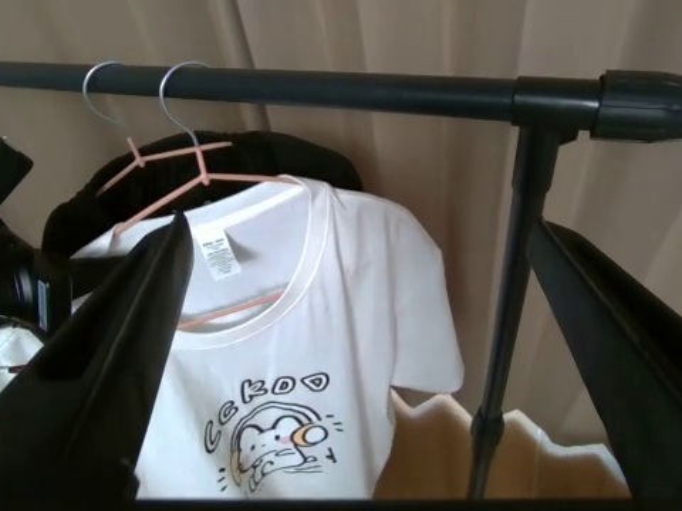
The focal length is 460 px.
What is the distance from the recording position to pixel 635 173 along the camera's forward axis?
24.14 inches

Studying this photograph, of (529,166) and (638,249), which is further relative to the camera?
(638,249)

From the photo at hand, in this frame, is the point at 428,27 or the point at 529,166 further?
the point at 428,27

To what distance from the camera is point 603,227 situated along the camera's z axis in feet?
2.30

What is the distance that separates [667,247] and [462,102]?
581 mm

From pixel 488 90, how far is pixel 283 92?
0.416 ft

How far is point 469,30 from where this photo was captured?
55.2 cm

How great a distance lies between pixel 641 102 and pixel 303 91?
0.18 meters

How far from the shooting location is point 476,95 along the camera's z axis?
0.813 ft

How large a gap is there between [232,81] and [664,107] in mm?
249

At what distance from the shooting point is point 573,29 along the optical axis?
0.50 m

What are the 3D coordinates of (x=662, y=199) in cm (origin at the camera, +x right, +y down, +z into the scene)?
(42.8, -7.5, 61.8)

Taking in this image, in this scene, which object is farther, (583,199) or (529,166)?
(583,199)

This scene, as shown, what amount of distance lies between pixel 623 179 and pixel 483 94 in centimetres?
49.0

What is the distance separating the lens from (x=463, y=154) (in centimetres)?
69.2

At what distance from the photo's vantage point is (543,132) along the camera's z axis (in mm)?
245

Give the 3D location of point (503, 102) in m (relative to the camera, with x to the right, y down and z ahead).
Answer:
(0.085, -0.080, 0.242)

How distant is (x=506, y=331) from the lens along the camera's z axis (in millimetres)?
370

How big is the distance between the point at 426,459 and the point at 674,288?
0.73 metres

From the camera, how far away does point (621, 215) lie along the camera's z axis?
66.9 cm

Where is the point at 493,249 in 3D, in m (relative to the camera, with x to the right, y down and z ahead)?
(0.263, -0.011, 0.798)
